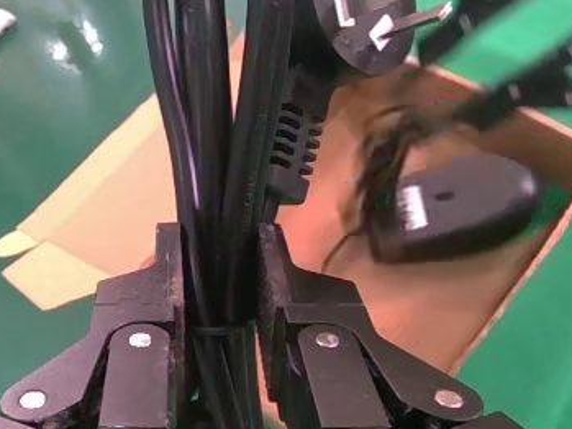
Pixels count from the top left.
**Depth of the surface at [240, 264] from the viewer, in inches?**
6.2

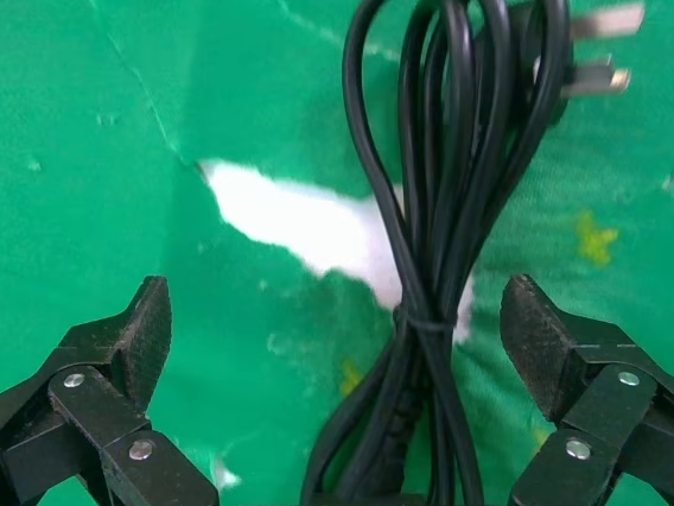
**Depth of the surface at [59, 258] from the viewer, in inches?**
8.3

